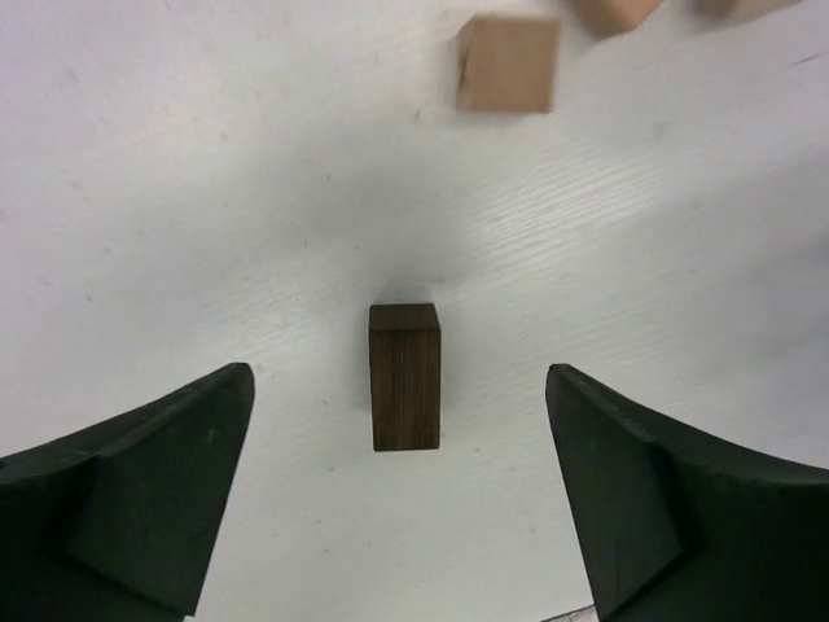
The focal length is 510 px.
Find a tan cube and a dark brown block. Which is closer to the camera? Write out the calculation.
Tan cube: at (508, 52), depth ≈ 16.7 cm
Dark brown block: at (404, 331), depth ≈ 20.9 cm
Compare the depths: 16.7 < 20.9
Closer to the camera: tan cube
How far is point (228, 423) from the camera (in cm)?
13.1
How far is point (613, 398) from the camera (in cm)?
11.2
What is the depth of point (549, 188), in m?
0.219
